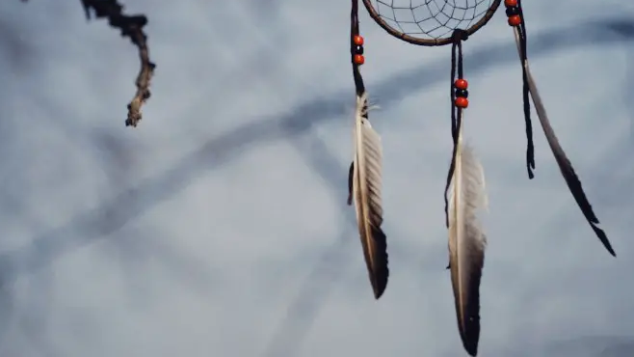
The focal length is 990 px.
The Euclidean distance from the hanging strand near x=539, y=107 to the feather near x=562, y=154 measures 34 mm.
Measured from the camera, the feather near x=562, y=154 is 609 mm away.
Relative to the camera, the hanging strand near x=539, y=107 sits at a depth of 625 mm.
